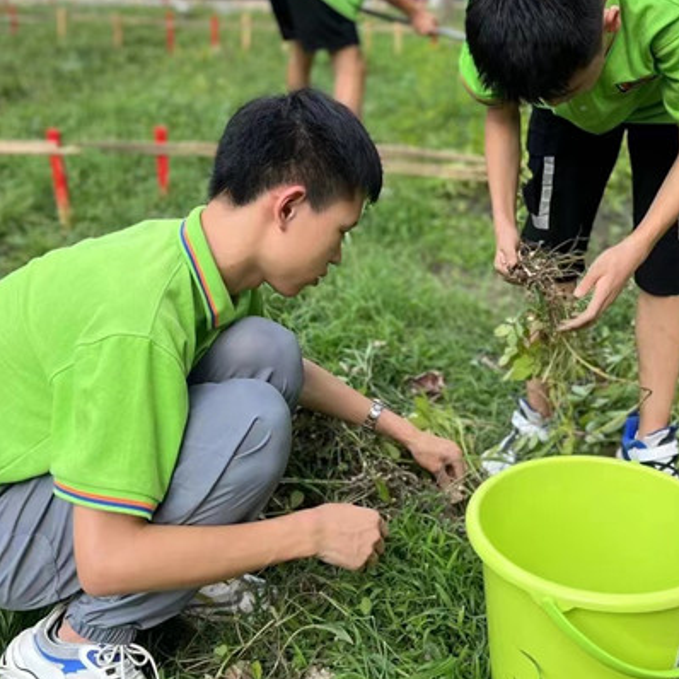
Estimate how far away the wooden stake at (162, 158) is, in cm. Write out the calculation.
Opposite edges: (160, 124), (162, 192)
Actual size ≈ 32.6 cm
Apparent size = √((162 - 160)² + (192 - 124)²) = 68 px
Focal length ≈ 940 px
Distance from the camera = focal length × actual size / apparent size = 940 × 32.6 / 68 = 450.6 cm
